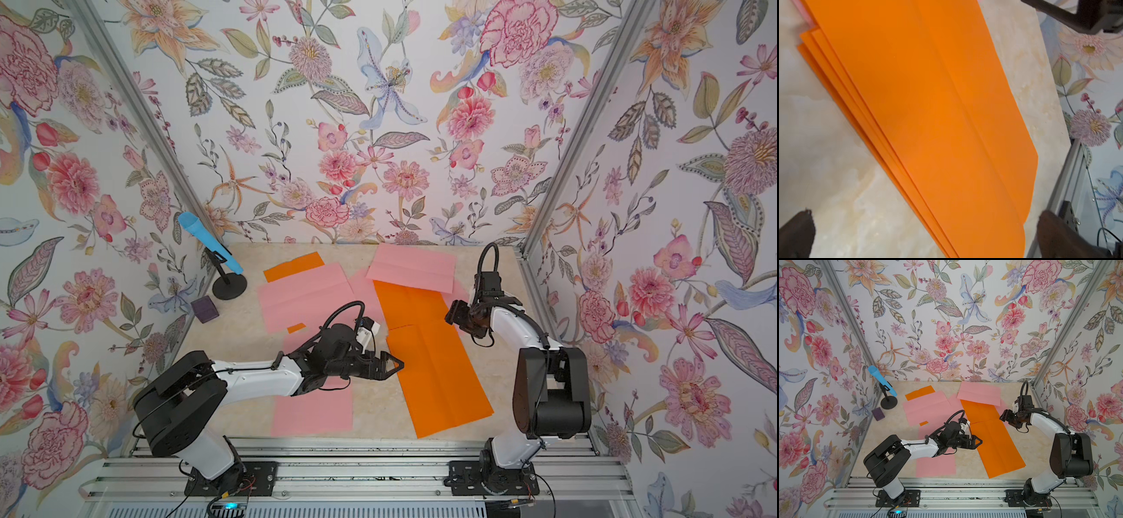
3D dist the point at (x=790, y=190) to the point at (x=814, y=112)	4.1 cm
3D dist the point at (x=855, y=32) to the point at (x=996, y=56)	20.7 cm
3D dist the point at (x=1096, y=216) to the point at (x=1053, y=118)	33.0 cm
